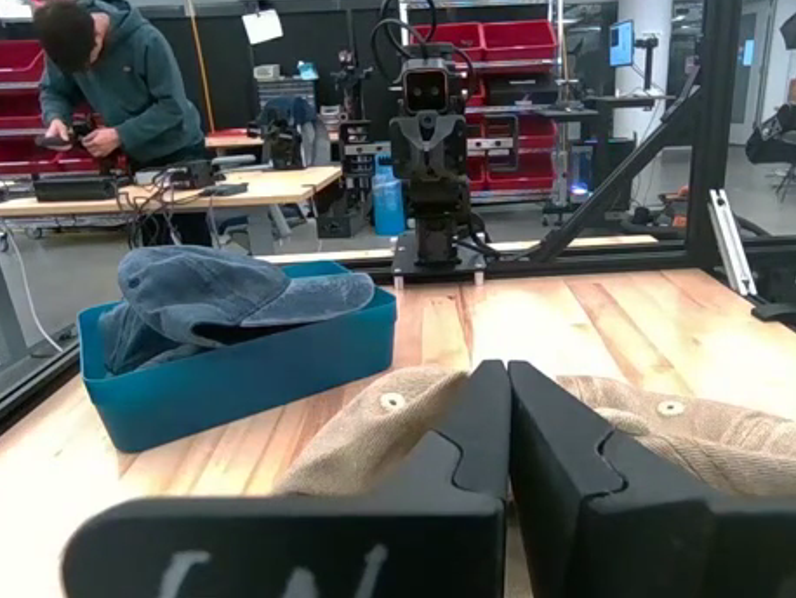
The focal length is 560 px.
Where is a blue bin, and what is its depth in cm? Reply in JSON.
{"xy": [160, 402], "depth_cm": 41.8}
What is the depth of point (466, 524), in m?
0.035
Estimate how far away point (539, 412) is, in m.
0.081
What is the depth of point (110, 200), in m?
2.043
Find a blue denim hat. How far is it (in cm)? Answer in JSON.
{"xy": [195, 287], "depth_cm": 44.3}
